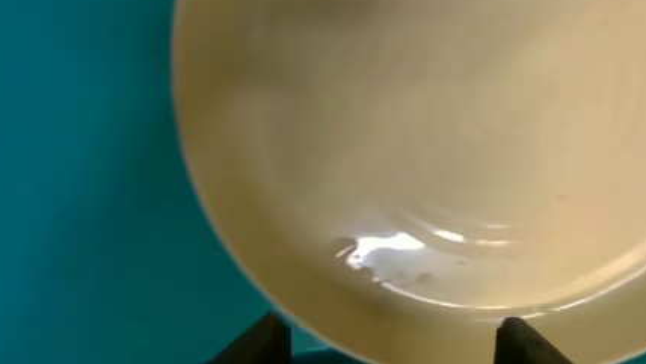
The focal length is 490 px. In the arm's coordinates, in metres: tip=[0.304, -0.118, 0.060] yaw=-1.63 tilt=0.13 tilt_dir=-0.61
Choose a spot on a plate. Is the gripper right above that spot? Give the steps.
Plate: pixel (522, 91)
Where the gripper would land: (377, 207)
Offset right in the picture ≈ 0.043 m
Offset up in the picture ≈ 0.037 m
Picture right, in the arm's axes = (cos(yaw), sin(yaw)) = (cos(-1.63), sin(-1.63)) = (-0.059, -0.998)
Picture up, in the arm's axes = (-sin(yaw), cos(yaw)) = (0.998, -0.059)
Move = offset right × picture right + offset up × picture up = 0.043 × (-0.059, -0.998) + 0.037 × (0.998, -0.059) = (0.034, -0.045) m
Target = tip + move = (0.304, -0.118) + (0.034, -0.045) = (0.338, -0.163) m
Distance to move = √(0.034² + (-0.045)²) = 0.056 m
Lined up (within 0.02 m)? 0.056 ≥ 0.02, so no
